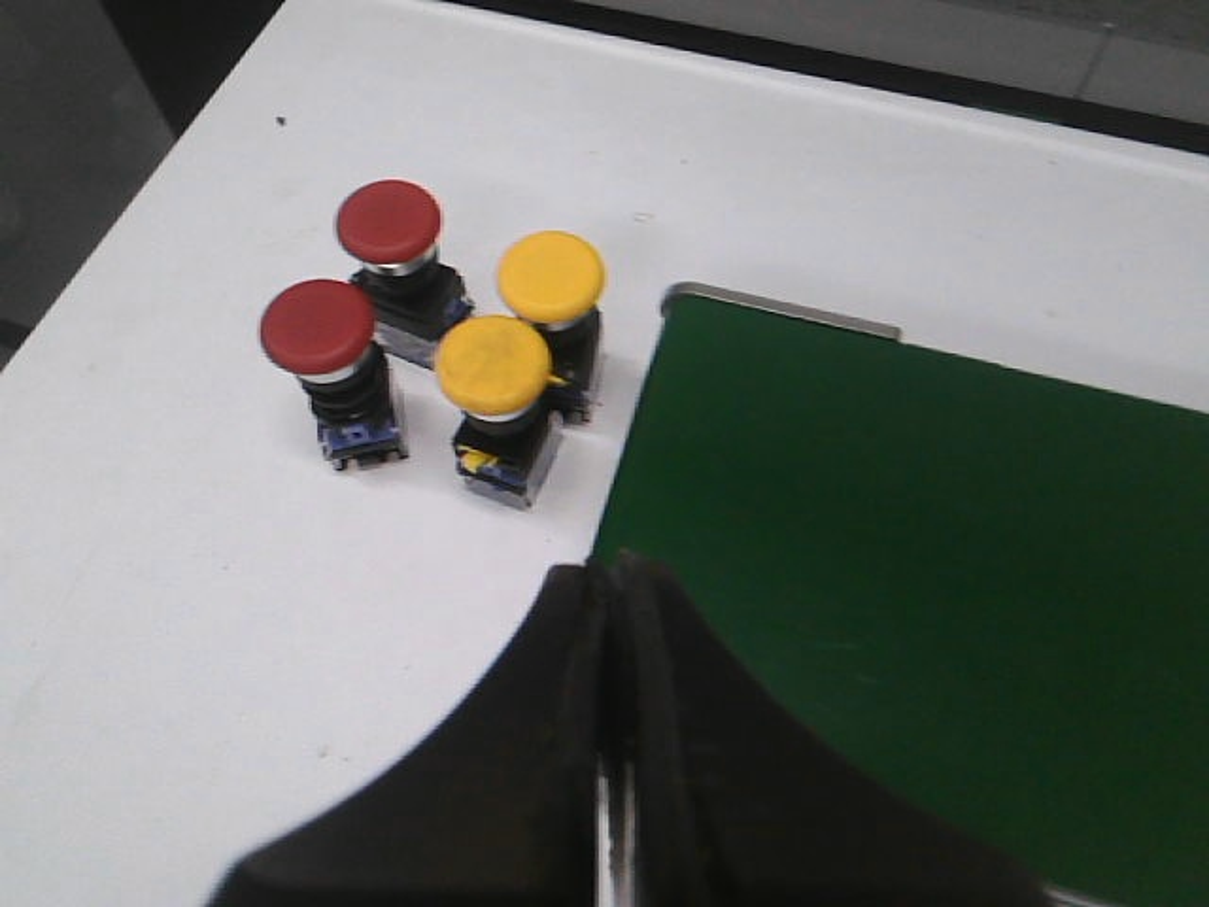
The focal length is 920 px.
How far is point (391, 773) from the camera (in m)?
0.07
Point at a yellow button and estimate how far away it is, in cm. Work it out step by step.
Pixel: (552, 274)
Opposite edges: (499, 277), (603, 277)
Apparent size = 603 − 499 = 104 px
Real size ≈ 3.6 cm
Depth = focal length × real size / apparent size = 920 × 3.6 / 104 = 31.8 cm
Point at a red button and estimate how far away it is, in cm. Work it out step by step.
Pixel: (388, 222)
Opposite edges: (337, 222), (441, 222)
Apparent size = 441 − 337 = 104 px
Real size ≈ 3.7 cm
Depth = focal length × real size / apparent size = 920 × 3.7 / 104 = 32.7 cm
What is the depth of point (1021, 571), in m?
0.27
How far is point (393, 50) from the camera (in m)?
0.49
